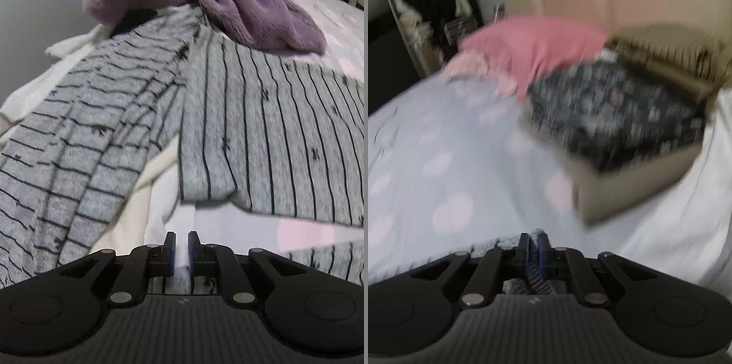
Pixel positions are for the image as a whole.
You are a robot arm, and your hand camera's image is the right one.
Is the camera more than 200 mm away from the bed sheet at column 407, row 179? yep
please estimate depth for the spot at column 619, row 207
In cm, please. 23.3 cm, roughly.
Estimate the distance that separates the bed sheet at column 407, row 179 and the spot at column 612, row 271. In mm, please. About 431 mm, straight-line.
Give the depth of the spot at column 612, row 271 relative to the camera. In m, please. Approximately 0.072 m.
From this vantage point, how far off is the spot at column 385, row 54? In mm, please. Close to 1249 mm.
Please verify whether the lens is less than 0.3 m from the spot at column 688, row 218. yep
